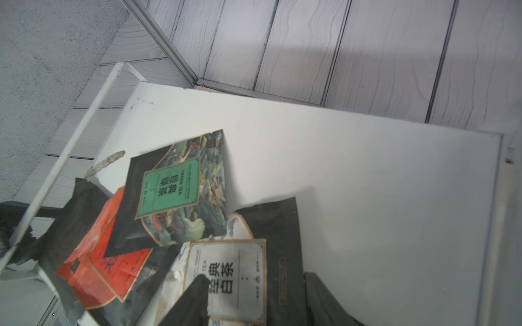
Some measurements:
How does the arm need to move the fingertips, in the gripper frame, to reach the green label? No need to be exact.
7 cm to the left, 2 cm up, 6 cm forward
